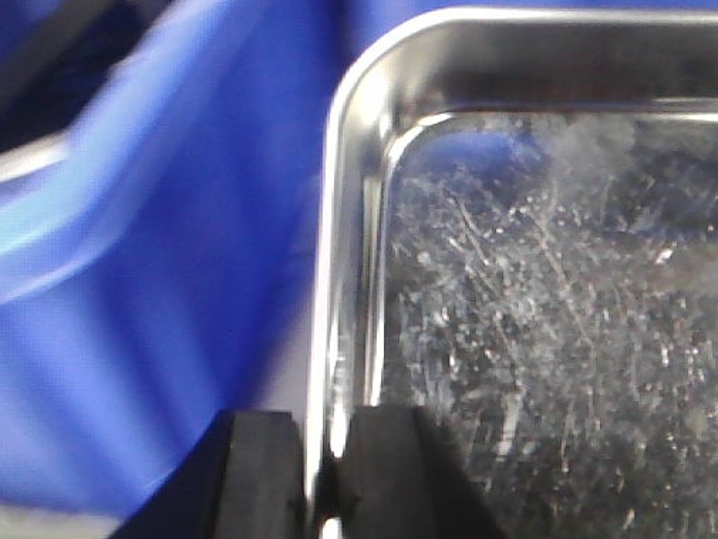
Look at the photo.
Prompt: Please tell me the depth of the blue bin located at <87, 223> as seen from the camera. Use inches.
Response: Somewhere near 6.2 in.

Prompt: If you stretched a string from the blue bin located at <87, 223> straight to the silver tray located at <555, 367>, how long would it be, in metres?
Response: Roughly 0.113 m in a straight line.

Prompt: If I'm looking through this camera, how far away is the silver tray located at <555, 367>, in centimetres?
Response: Depth: 16.7 cm.

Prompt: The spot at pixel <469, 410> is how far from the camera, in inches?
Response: Roughly 6.3 in from the viewpoint.

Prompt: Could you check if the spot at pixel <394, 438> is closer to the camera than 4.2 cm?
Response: No

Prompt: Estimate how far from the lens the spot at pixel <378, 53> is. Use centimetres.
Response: The depth is 17.9 cm.

